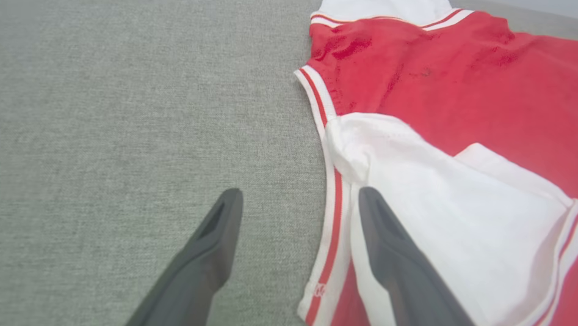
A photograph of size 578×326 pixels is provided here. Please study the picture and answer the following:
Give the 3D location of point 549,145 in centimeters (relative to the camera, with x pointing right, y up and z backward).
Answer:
(18.4, 1.3, -19.5)

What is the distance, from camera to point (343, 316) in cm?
12.3

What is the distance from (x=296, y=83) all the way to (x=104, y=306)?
6.52 inches

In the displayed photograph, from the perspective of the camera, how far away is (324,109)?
0.615ft

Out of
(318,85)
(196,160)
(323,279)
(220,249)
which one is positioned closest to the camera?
(220,249)

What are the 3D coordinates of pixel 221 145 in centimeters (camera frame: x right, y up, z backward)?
(-3.8, 1.0, -17.6)

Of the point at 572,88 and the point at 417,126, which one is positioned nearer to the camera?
the point at 417,126

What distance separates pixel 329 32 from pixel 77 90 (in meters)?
0.17

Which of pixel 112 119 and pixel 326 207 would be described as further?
pixel 112 119

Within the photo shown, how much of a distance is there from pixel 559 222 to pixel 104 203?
23.3cm

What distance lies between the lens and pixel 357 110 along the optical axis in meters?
0.19

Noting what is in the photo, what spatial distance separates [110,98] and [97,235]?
0.09 metres

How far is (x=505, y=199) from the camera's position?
14.7 centimetres

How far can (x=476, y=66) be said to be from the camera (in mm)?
236

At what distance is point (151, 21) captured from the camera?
245 millimetres

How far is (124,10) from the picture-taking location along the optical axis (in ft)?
0.83

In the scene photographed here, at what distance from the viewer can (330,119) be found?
0.18 meters

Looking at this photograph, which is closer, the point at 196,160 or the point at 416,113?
the point at 196,160

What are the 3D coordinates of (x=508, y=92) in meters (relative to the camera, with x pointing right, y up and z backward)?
(0.174, 0.056, -0.223)

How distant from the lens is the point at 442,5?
11.73 inches

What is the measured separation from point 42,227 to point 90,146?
0.158 ft

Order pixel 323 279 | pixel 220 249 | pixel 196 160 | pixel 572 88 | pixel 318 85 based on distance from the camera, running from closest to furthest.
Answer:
pixel 220 249, pixel 323 279, pixel 196 160, pixel 318 85, pixel 572 88

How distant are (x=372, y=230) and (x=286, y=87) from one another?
0.478 feet
